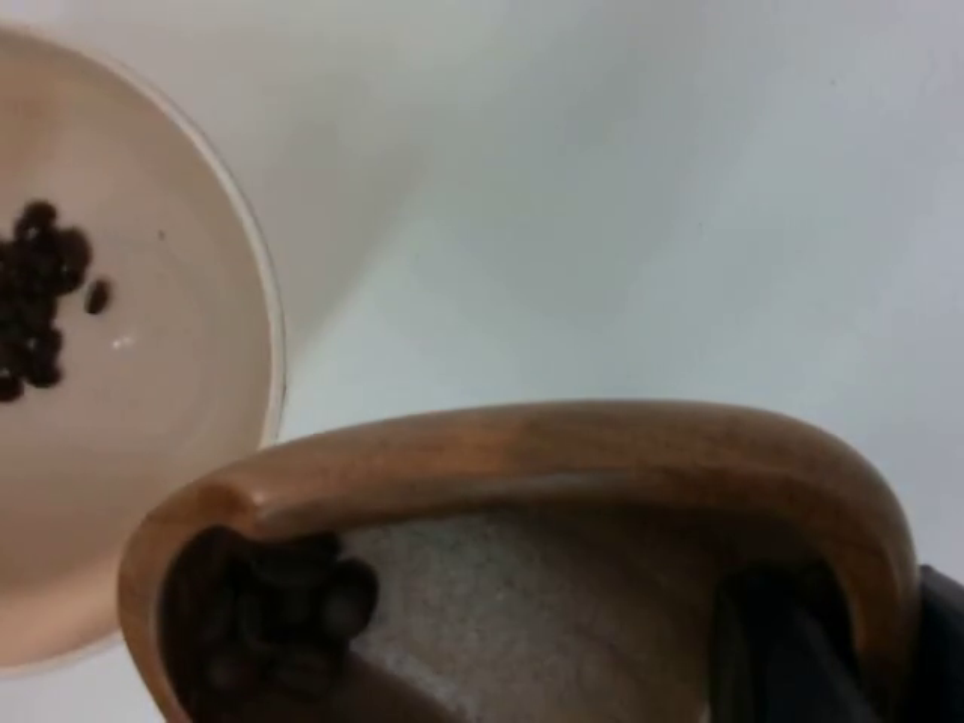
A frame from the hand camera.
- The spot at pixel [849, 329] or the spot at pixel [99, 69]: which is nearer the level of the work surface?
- the spot at pixel [849, 329]
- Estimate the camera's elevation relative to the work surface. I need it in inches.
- 13.1 inches
